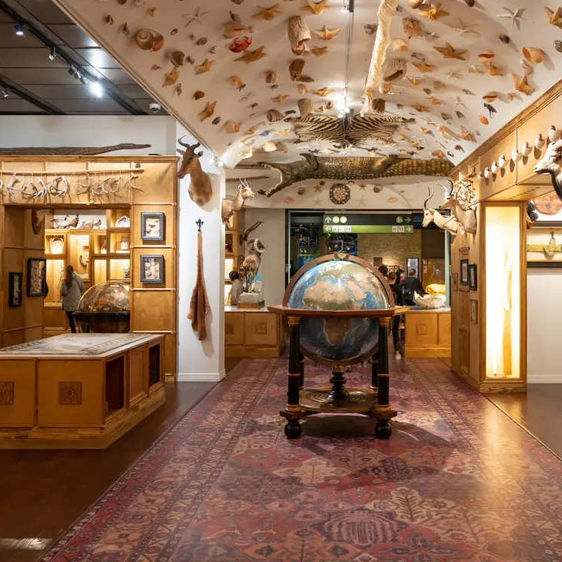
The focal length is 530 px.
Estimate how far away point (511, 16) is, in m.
4.979
